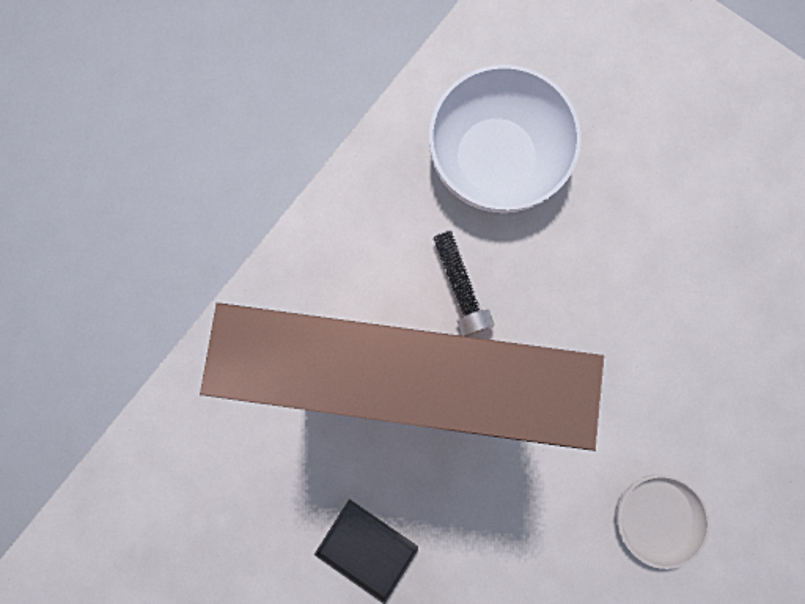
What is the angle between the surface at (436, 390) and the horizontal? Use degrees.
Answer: 0°
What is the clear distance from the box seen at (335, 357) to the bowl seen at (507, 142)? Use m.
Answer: 0.12 metres
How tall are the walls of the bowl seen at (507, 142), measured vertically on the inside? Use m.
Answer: 0.04 metres
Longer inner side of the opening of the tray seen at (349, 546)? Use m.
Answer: 0.07 metres
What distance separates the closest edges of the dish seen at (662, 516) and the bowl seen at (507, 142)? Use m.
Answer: 0.26 metres
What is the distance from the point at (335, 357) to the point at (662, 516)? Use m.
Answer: 0.38 metres
